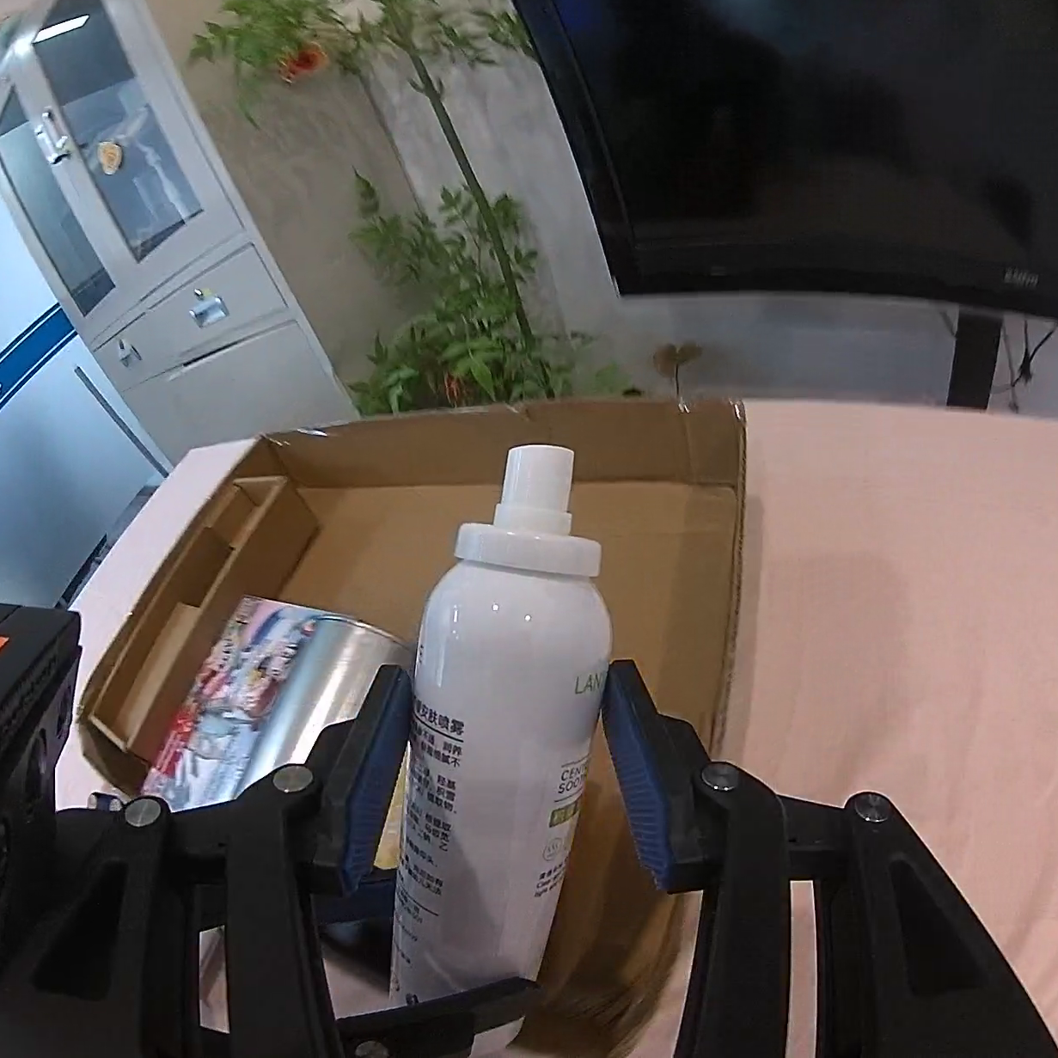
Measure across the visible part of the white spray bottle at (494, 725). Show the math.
True size ≈ 3.7 cm
Edges: (413, 717), (592, 736)
Apparent size = √((592 − 413)² + (736 − 717)²) = 180 px
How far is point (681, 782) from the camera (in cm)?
7.3
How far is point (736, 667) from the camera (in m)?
0.29
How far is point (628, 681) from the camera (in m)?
0.10
